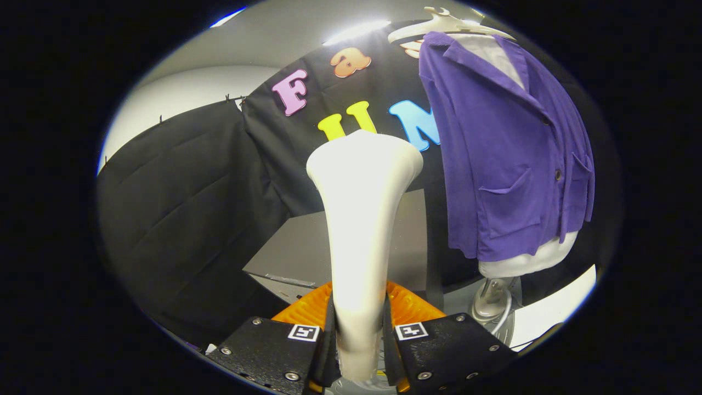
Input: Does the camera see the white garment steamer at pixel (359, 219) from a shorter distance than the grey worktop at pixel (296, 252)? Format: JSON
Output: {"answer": true}
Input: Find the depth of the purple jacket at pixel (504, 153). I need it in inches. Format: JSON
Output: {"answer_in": 8.7}
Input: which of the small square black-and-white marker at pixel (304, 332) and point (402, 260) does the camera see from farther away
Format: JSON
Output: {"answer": "point (402, 260)"}
